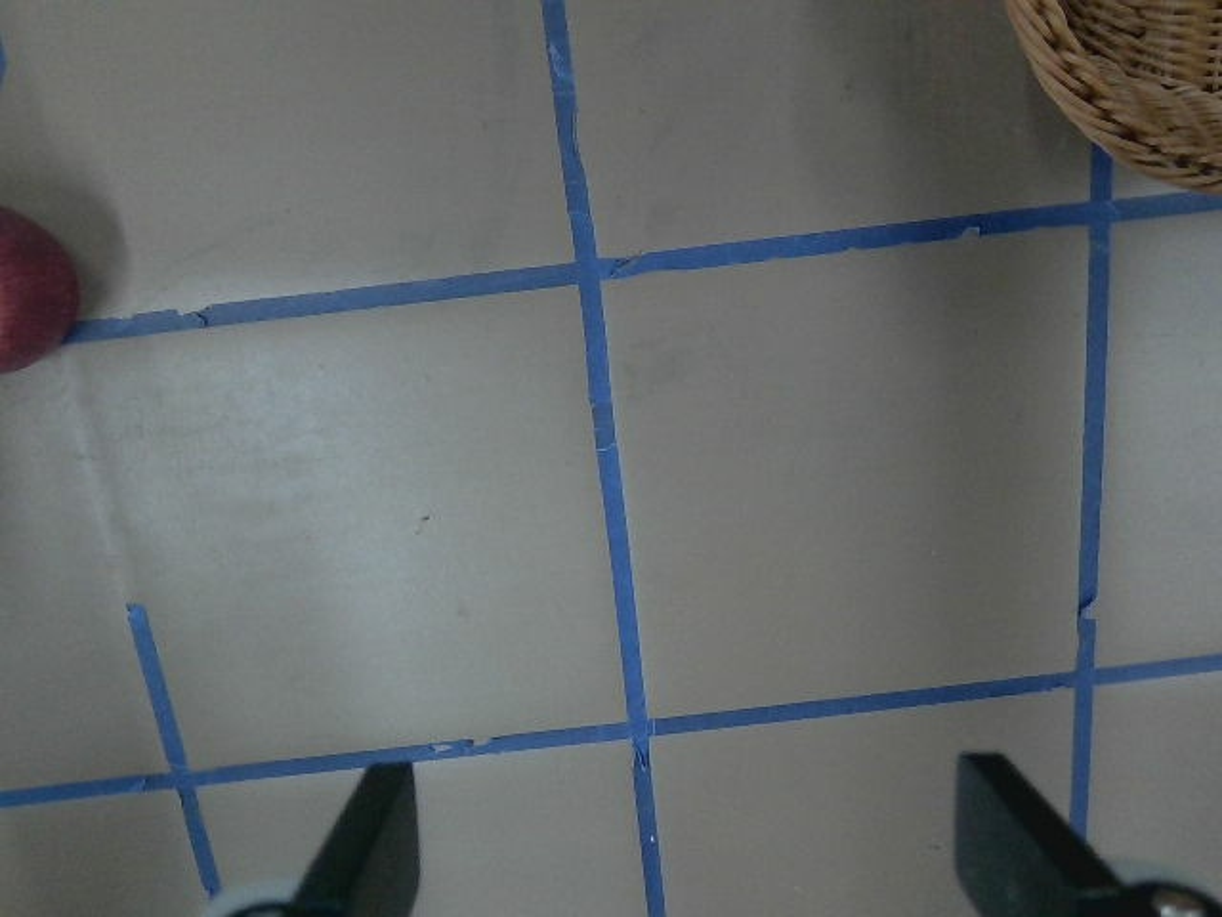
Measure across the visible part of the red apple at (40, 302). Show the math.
Actual size ≈ 5.7 cm
Endpoints: (40, 228), (40, 358)
Apparent size = 358 - 228 = 130 px
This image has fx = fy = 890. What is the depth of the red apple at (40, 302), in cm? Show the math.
Distance from the camera = focal length * actual size / apparent size = 890 * 5.7 / 130 = 39.0 cm
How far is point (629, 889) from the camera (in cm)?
49.8
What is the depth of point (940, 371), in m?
0.423
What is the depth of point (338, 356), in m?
0.416
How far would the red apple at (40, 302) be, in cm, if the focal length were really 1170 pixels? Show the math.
Distance from the camera = focal length * actual size / apparent size = 1170 * 5.7 / 130 = 51.3 cm
